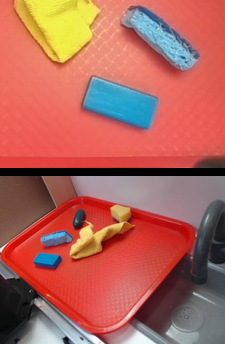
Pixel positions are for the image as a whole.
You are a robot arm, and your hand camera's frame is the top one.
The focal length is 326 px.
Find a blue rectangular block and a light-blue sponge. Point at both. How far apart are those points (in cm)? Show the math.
Blue rectangular block: at (121, 103), depth ~ 27.9 cm
Light-blue sponge: at (160, 35), depth ~ 27.9 cm
Offset across the image ~ 6.8 cm
Depth offset = 27.9 - 27.9 = 0.0 cm
Distance = sqrt(offset across the image**2 + depth offset**2) = sqrt(6.8**2 + 0.0**2) = 6.8 cm
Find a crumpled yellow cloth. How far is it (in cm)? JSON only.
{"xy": [49, 2], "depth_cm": 27.5}
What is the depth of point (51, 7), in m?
0.276
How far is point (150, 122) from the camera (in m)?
0.282
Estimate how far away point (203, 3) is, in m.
0.305
